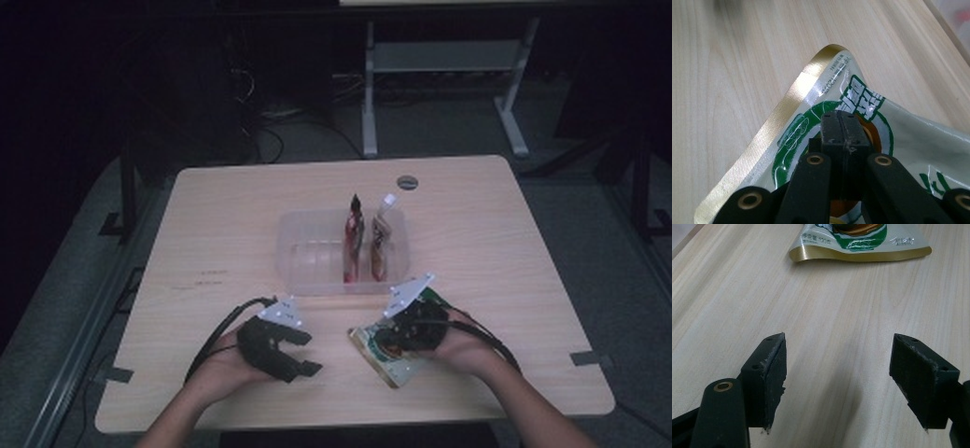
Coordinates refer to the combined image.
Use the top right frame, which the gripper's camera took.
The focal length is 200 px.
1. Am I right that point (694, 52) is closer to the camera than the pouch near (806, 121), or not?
no
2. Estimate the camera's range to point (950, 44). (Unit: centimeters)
I'd say 13.7 cm.
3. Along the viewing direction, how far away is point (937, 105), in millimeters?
Looks like 121 mm.
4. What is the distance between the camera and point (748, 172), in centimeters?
About 10.0 cm from the camera.
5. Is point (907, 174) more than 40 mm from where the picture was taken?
yes
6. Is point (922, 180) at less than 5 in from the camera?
yes
